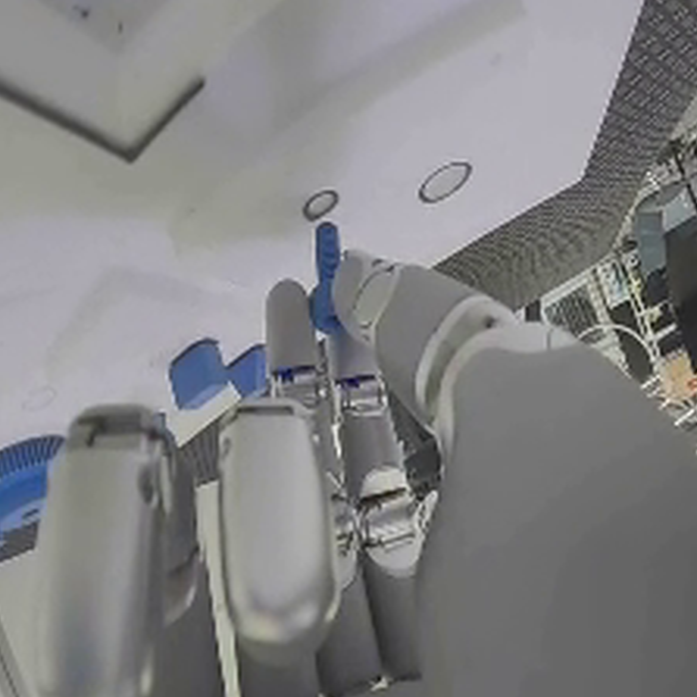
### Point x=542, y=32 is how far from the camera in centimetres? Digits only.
10

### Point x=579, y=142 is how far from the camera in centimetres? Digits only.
17

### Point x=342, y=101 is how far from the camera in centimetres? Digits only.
10

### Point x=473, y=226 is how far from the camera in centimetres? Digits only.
21

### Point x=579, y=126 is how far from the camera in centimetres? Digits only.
16

